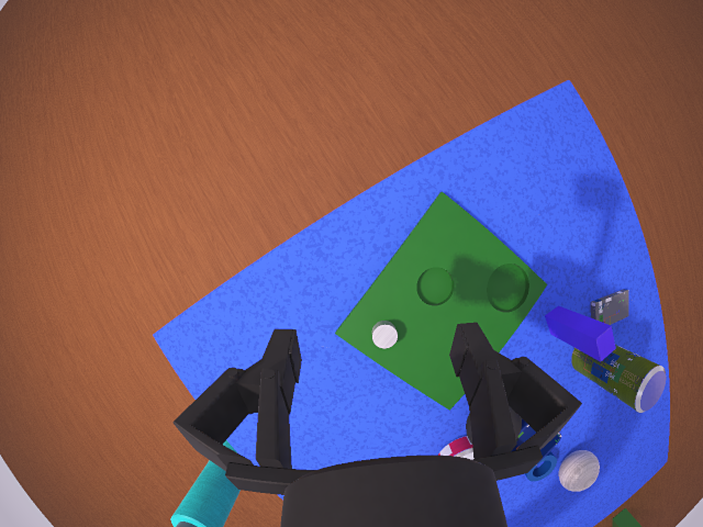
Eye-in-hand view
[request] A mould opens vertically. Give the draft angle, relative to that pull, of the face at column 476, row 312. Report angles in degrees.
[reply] about 90°
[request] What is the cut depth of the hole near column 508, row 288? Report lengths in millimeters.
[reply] about 9 mm
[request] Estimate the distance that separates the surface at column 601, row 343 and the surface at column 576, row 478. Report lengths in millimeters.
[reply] about 249 mm
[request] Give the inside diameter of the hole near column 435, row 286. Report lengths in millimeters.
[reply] about 40 mm
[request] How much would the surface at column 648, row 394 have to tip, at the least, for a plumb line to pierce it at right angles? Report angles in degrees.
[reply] about 1°
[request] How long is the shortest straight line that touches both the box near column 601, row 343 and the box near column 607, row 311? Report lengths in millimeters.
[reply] about 47 mm
